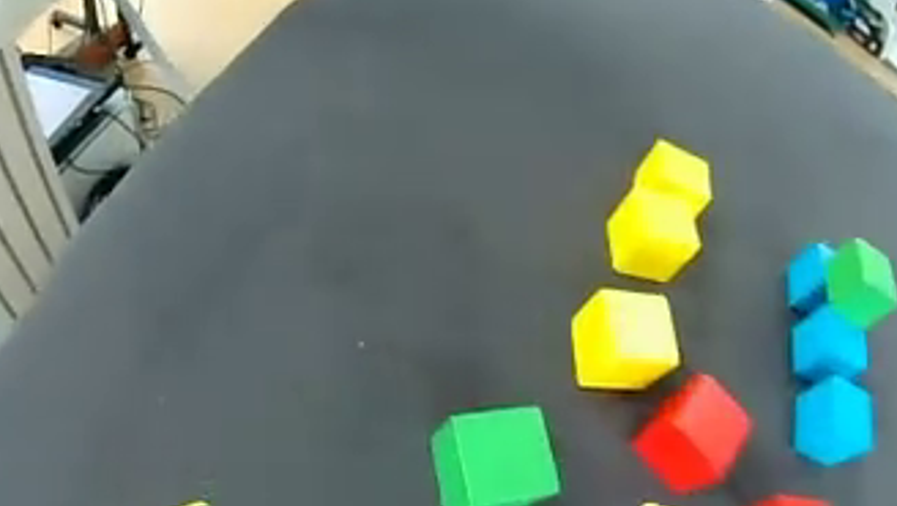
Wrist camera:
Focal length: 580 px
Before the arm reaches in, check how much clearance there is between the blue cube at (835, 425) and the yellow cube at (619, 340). about 4 in
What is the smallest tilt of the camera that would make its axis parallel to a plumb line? about 38°
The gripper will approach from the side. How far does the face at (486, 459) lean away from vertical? about 89°
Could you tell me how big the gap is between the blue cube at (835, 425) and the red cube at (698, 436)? about 2 in
